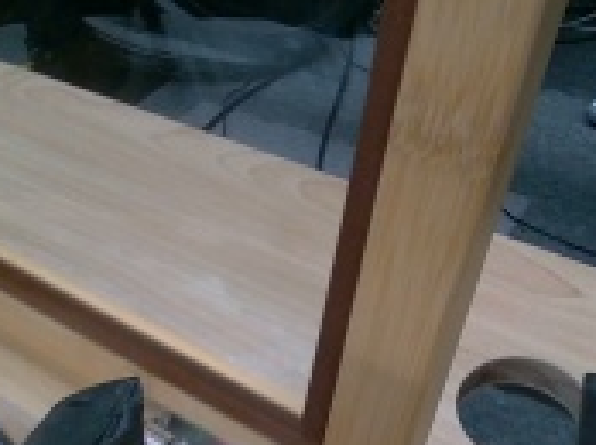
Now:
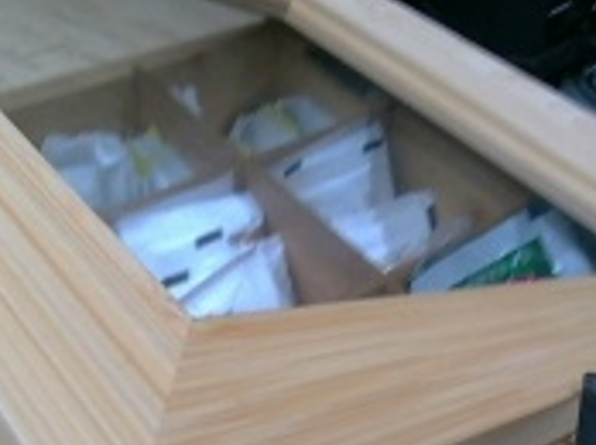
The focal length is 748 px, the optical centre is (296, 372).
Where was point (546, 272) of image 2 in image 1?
out of view
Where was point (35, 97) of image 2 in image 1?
out of view
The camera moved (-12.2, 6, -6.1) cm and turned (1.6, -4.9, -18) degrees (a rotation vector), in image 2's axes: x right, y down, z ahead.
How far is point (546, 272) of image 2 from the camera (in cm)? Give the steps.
Match in image 1: out of view, so can't triangulate
Depth ≈ 24.2 cm
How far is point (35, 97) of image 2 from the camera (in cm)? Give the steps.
Match in image 1: out of view, so can't triangulate
Depth ≈ 26.5 cm
